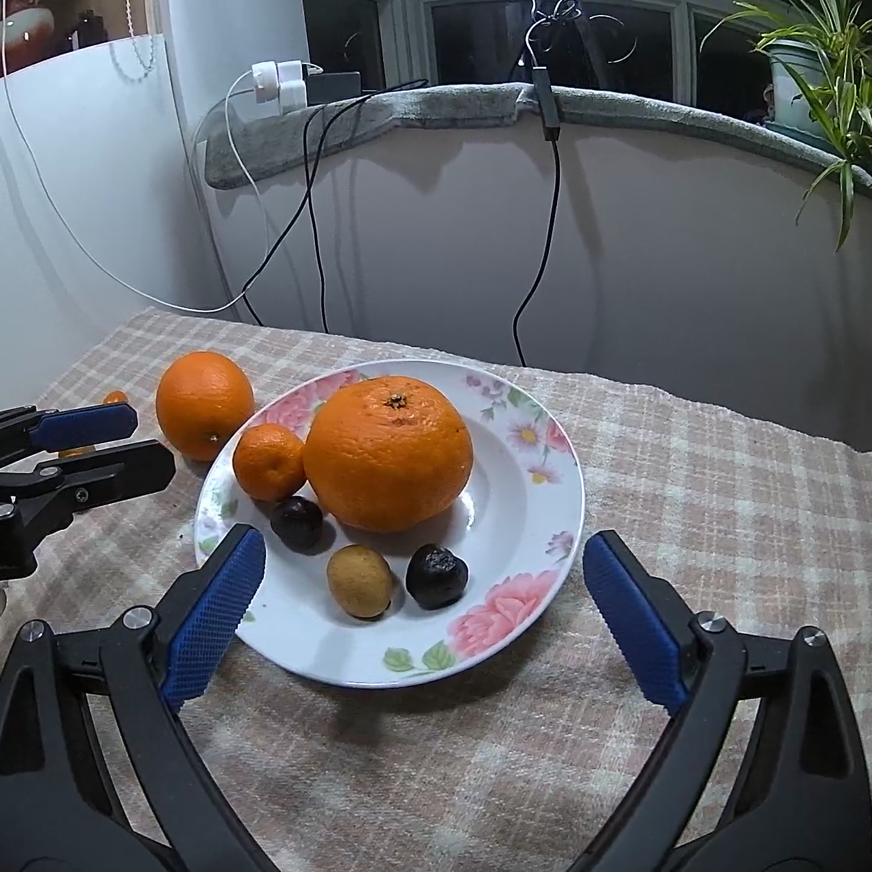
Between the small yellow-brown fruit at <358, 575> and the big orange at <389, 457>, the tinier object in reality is the small yellow-brown fruit.
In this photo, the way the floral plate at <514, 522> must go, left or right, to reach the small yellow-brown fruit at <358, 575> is left.
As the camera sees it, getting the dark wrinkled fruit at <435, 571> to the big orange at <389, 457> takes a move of 1.7 cm left, 4.4 cm up and 0.5 cm forward.
